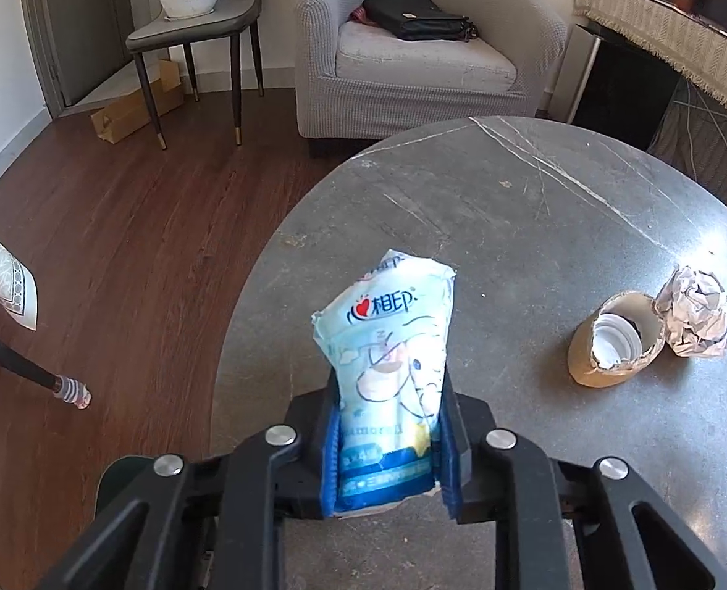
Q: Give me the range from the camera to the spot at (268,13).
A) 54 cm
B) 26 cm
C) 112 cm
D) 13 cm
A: C)
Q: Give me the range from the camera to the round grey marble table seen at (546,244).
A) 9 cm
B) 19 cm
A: B)
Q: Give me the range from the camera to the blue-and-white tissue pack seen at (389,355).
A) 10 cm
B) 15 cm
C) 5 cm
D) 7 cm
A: A)
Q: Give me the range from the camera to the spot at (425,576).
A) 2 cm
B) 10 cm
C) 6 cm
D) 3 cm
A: B)
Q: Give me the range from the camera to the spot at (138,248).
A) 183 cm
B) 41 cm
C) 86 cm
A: C)
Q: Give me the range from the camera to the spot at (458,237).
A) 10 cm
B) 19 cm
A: B)
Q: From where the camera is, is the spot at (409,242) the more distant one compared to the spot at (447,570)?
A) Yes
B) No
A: A)
